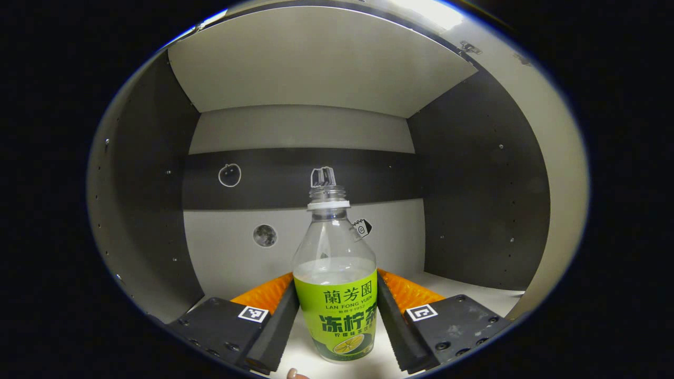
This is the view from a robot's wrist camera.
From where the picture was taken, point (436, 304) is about 60 mm away.
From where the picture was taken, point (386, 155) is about 320 mm away.
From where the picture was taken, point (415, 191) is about 331 mm away.
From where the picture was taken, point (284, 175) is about 262 mm away.
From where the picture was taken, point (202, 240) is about 209 mm away.
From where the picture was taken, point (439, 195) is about 302 mm away.
